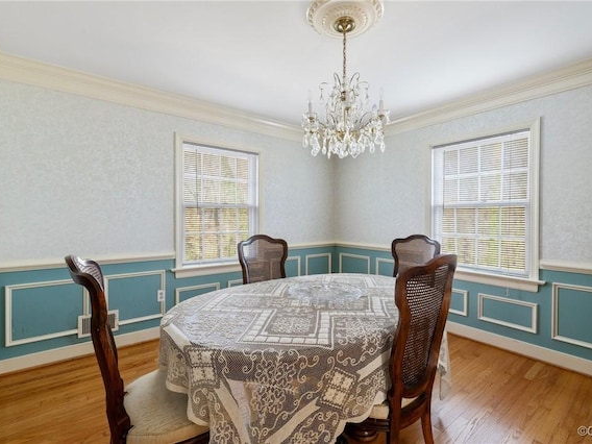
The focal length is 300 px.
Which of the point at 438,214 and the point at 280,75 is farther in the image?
the point at 438,214

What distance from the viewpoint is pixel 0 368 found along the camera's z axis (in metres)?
2.52

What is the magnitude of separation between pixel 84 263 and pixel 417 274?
4.89ft

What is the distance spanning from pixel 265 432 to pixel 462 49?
2.69 meters

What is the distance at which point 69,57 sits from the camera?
2497mm

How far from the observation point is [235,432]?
44.3 inches

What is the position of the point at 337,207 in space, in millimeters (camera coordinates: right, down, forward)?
(656, -222, 4709)

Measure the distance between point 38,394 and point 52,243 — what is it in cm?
117

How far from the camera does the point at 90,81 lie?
9.17 feet

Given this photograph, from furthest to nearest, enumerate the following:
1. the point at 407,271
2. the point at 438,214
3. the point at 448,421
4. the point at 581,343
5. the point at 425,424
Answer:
1. the point at 438,214
2. the point at 581,343
3. the point at 448,421
4. the point at 425,424
5. the point at 407,271

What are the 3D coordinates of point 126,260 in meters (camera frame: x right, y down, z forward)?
(-1.65, 0.37, 3.03)

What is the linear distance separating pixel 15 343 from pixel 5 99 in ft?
6.46

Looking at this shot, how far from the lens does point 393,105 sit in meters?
3.35

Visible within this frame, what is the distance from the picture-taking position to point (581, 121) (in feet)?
7.88

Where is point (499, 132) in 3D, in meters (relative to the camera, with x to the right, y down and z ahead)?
(2.03, -0.88, 2.90)

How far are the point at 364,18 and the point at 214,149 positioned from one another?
2322 millimetres

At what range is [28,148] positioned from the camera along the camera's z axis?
102 inches

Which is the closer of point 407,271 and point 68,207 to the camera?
point 407,271

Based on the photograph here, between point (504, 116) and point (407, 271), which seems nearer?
point (407, 271)

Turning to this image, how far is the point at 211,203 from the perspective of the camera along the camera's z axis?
11.9 ft

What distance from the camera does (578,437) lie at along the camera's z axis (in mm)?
1690

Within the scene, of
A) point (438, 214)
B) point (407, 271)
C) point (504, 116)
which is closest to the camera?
point (407, 271)

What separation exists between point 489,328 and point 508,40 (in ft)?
8.46
